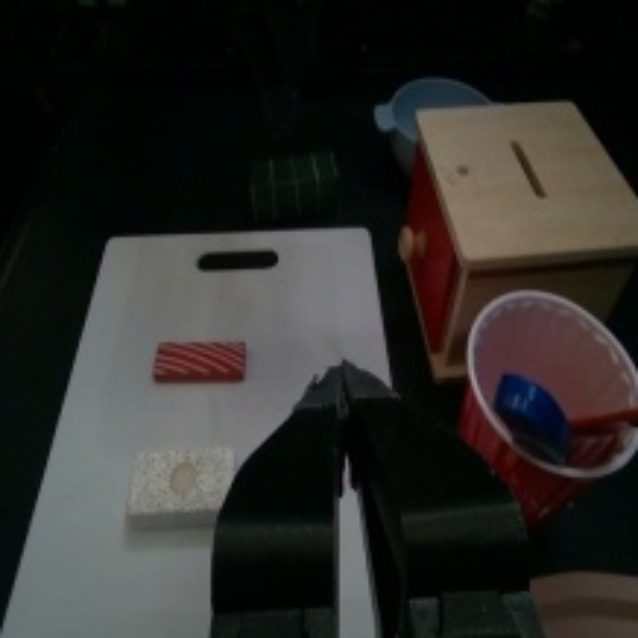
Question: Seen from the camera, which is farther off, the spot at (525, 478) or the spot at (291, 332)?
Answer: Given the spot at (525, 478) and the spot at (291, 332), the farther one from the lens is the spot at (291, 332).

Question: Distance, the spot at (45, 370) to the spot at (291, 332)?
Answer: The real-world distance between the spot at (45, 370) and the spot at (291, 332) is approximately 8.6 inches.

Question: How much extra distance from the camera does the spot at (139, 200) have compared with the spot at (273, 378)?
Answer: In this image, the spot at (139, 200) is behind the spot at (273, 378) by roughly 5.4 inches.

Question: Please identify which of the spot at (422, 349) and the spot at (575, 203) is nearest the camera.
Answer: Measured from the camera, the closer of the spot at (422, 349) and the spot at (575, 203) is the spot at (575, 203).

